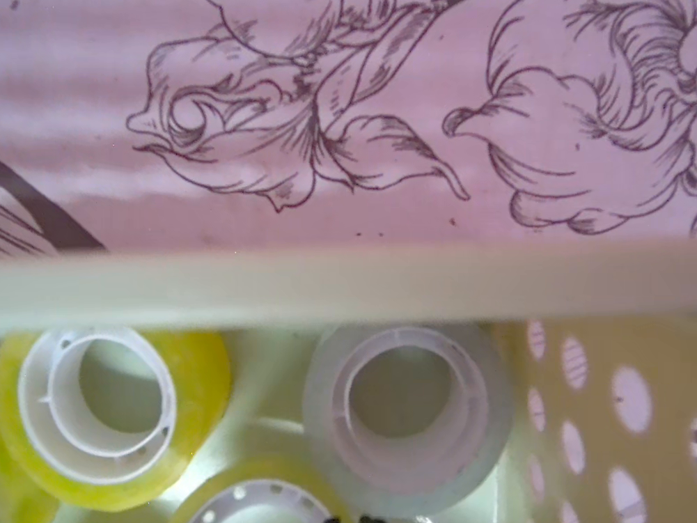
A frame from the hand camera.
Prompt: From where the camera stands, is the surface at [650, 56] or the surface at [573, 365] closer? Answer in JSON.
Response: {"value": "surface at [573, 365]"}

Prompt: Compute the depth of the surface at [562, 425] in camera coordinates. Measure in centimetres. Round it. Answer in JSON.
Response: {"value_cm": 9}

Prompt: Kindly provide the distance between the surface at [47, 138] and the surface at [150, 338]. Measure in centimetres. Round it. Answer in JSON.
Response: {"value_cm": 6}

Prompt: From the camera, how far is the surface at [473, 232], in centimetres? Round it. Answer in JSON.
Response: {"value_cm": 12}

